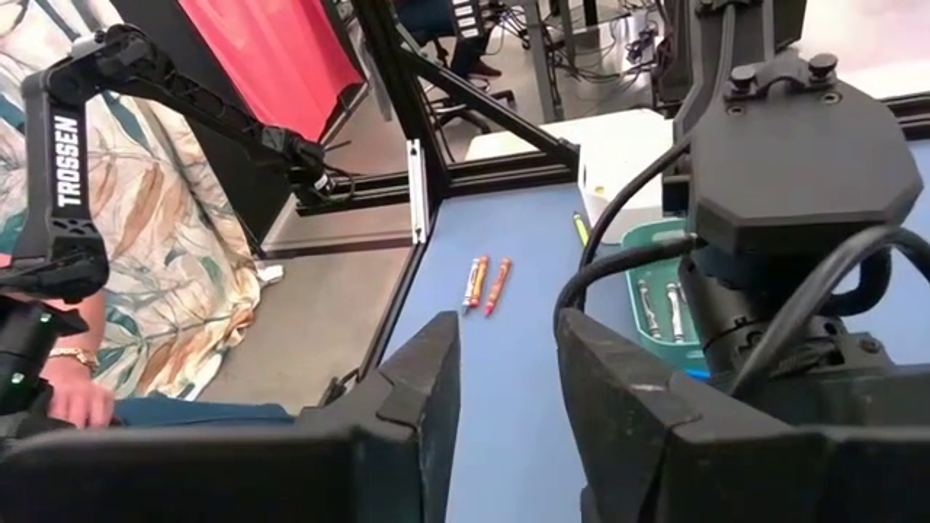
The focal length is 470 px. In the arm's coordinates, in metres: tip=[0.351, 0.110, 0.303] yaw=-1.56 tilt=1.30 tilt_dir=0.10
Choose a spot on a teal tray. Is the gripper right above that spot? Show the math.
Teal tray: at (683, 355)
Going straight down, the gripper lands: below the image
Error right in the image ≈ 0.098 m
Error up in the image ≈ 0.184 m
Image right, in the arm's axes = (cos(yaw), sin(yaw)) = (cos(-1.56), sin(-1.56)) = (0.011, -1.000)
Image up, in the arm's axes = (-sin(yaw), cos(yaw)) = (1.000, 0.011)
Move = error right × image right + error up × image up = 0.098 × (0.011, -1.000) + 0.184 × (1.000, 0.011) = (0.185, -0.096) m
New position = tip + move = (0.351, 0.110) + (0.185, -0.096) = (0.536, 0.014) m
Length of the move = √(0.185² + (-0.096)²) = 0.208 m
Lined up (within 0.02 m)? 0.208 ≥ 0.02, so no
